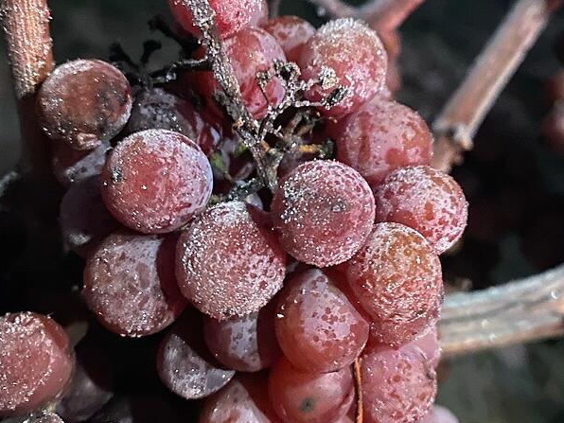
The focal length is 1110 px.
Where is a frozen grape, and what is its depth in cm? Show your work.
Position in the image: (229, 261)
Edge pixels: (220, 202), (236, 315)
Span in pixels = √((236 - 220)² + (315 - 202)²) = 114 px
Real span ≈ 1.4 cm
Depth = focal length · real span / span in pixels = 1110 · 1.4 / 114 = 13.6 cm
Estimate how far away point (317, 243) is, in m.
0.132
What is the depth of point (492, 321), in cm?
18.9
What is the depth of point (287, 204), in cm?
13.3
